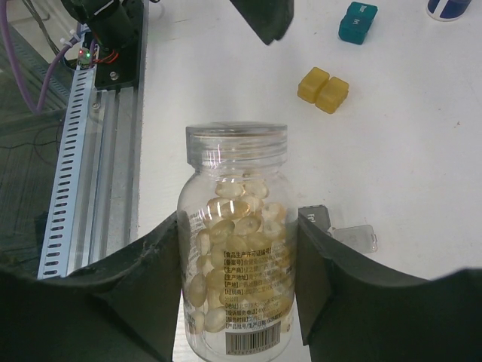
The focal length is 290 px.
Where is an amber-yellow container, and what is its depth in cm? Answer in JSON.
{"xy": [322, 90], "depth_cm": 38.1}
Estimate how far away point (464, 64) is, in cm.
39.2
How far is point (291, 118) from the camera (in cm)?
39.3
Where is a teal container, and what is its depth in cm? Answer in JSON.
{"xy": [358, 22], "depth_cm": 41.5}
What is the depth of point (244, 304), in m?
0.108
